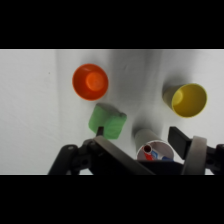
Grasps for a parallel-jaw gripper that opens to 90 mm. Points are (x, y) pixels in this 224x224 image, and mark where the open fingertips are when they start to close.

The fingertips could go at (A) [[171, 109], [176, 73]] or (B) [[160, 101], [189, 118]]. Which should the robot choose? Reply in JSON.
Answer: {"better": "B", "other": "finger_hits_object"}

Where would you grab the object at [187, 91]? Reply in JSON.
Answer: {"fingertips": [[176, 116], [190, 81]]}

